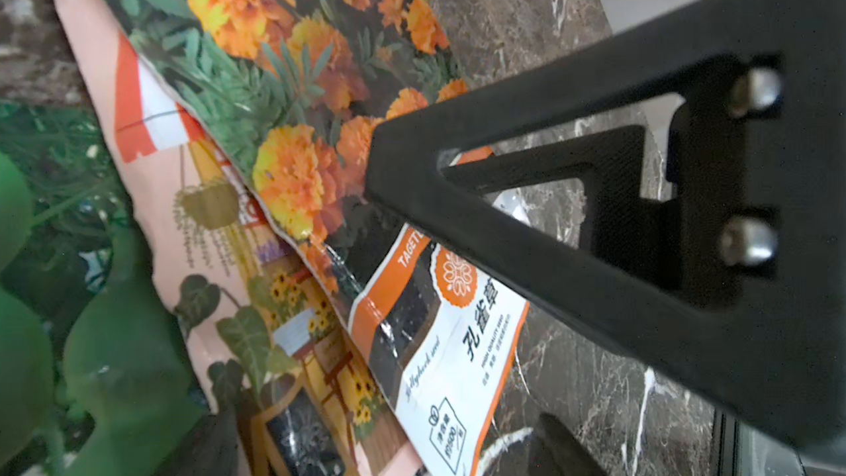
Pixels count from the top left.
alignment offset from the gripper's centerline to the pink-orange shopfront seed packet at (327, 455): Left: 13 mm, down: 20 mm
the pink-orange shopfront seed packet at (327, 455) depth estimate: 113 mm
